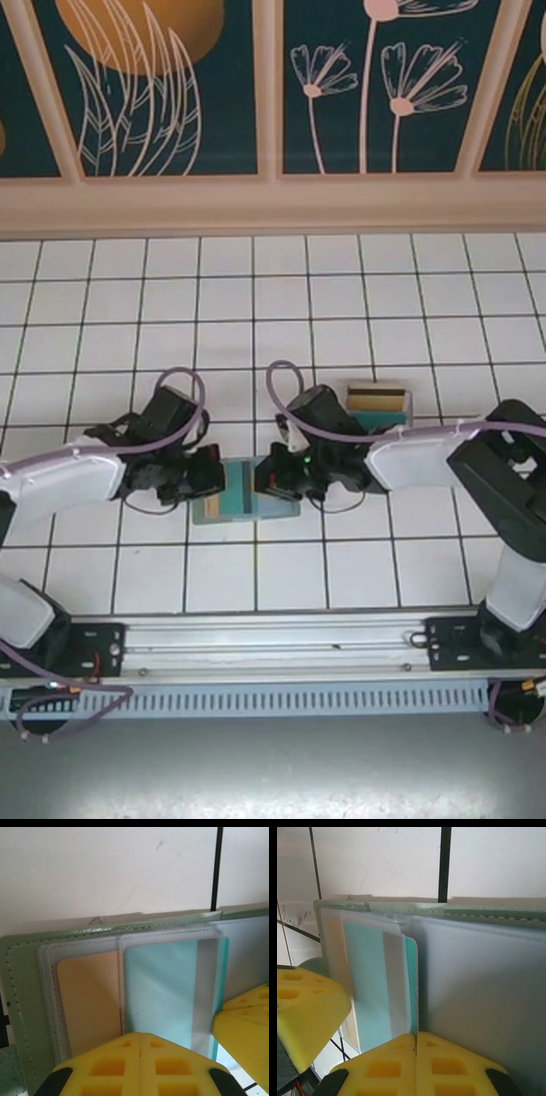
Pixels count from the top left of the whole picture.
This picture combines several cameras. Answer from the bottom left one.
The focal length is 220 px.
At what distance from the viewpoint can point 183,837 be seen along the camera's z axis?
0.312ft

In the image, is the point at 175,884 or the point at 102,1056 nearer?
the point at 102,1056

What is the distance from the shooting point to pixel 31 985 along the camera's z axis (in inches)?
3.11

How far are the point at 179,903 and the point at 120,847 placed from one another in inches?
1.41

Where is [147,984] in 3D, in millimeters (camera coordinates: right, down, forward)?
(6, 10, 98)

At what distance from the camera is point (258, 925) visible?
125 mm

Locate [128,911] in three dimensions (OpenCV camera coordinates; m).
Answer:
(-0.002, -0.021, 0.092)

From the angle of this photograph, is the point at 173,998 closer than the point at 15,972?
No

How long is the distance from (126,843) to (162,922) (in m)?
0.035

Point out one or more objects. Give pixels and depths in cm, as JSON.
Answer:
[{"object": "yellow-gold card", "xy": [88, 1000], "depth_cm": 8.8}, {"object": "teal card", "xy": [160, 984], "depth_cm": 10.1}, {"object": "white tiles", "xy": [99, 872], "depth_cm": 8.3}, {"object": "card holder", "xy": [20, 1012], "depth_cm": 8.0}]

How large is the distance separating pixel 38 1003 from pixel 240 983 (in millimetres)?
109

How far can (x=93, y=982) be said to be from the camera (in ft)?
0.286

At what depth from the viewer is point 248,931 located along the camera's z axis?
0.401ft

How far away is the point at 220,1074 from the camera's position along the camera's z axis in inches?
2.36

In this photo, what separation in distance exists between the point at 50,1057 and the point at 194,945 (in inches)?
3.10

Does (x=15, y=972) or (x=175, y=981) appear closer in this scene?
(x=15, y=972)

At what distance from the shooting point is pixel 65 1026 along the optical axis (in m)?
0.087

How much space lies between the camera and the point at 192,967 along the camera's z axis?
10.5cm
